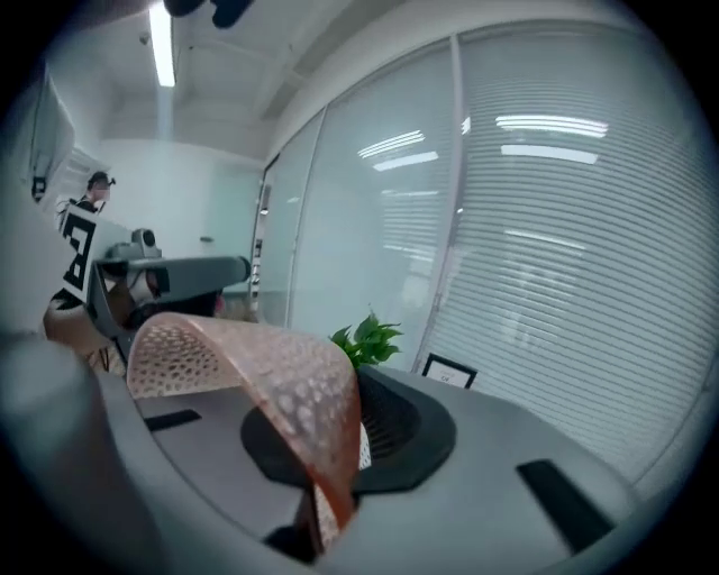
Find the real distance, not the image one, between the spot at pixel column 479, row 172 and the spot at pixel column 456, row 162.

8.6 centimeters

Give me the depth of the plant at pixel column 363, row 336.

50.5 centimeters

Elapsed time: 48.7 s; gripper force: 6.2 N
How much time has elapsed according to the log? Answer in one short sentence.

The elapsed time is 48.7 s.

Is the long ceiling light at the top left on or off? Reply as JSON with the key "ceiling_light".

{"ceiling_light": "on"}

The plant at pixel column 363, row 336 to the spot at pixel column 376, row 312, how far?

22.6 centimeters

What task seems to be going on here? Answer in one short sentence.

A curved, perforated pinkish piece seems to be being moved at or near a black container on a grey surface.

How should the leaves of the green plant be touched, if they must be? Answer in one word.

Gently

